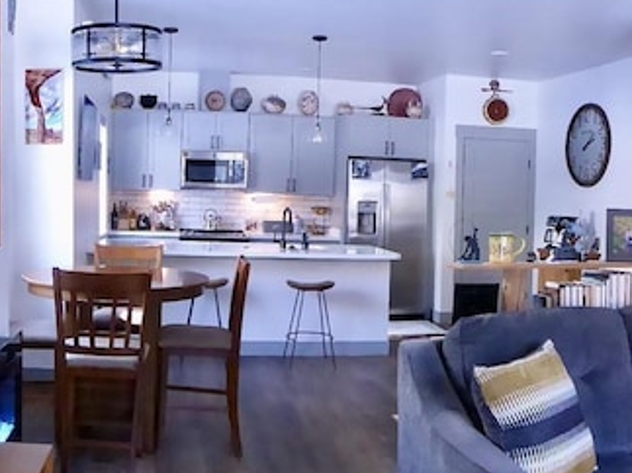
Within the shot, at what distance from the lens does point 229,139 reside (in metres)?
7.77

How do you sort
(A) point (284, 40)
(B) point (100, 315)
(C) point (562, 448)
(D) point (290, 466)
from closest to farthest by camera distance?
(C) point (562, 448), (D) point (290, 466), (B) point (100, 315), (A) point (284, 40)

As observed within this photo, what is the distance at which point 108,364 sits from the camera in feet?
11.1

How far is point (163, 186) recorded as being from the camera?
7.71 meters

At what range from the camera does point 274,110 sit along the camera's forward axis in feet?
26.1

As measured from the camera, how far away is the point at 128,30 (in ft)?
11.7

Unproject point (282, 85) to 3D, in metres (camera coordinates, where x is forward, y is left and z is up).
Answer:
(8.15, 0.36, 1.61)

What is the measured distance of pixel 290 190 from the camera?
7974 millimetres

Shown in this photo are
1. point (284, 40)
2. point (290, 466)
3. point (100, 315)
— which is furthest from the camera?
point (284, 40)

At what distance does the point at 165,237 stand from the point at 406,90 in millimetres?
3015

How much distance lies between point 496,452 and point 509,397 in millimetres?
213

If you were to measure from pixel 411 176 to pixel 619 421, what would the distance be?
539 cm

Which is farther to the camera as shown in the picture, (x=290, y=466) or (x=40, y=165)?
(x=40, y=165)

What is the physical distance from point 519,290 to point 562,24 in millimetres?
2868

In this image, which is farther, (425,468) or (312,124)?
(312,124)

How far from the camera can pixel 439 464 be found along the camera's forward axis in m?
2.31

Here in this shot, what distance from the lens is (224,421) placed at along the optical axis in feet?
13.9

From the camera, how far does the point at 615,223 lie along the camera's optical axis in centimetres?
398

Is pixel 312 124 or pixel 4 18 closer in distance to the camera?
pixel 4 18

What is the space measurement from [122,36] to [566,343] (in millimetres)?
2370

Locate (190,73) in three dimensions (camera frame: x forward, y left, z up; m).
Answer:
(7.96, 1.32, 1.71)

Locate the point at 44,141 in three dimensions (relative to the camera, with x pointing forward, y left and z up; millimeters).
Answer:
(4903, 1791, 626)

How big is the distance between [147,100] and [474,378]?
19.1ft
